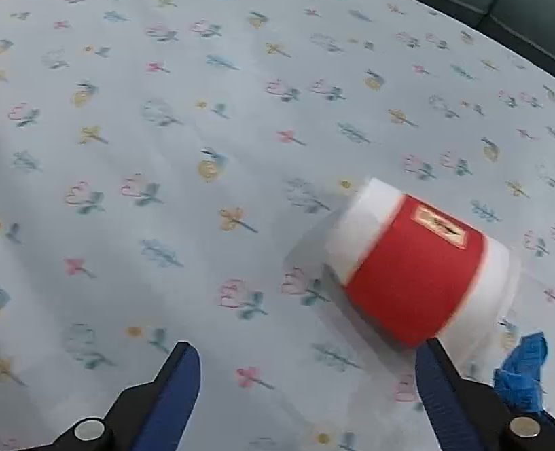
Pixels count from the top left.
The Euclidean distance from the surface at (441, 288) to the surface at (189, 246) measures 12.2 cm.
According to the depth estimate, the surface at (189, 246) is 20.5 cm from the camera.
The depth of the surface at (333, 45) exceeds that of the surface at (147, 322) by 10.8 cm.
